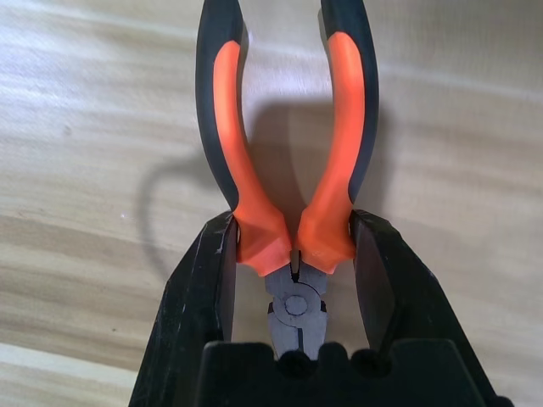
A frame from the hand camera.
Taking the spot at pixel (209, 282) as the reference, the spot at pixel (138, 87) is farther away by 4.1 centimeters.
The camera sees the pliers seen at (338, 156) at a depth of 10.7 centimeters.
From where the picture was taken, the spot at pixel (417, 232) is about 12.1 centimeters away.
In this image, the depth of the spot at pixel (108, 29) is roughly 12.3 centimeters.
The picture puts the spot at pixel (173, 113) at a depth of 12.5 centimeters.
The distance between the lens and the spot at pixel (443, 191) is 11.9 centimeters.
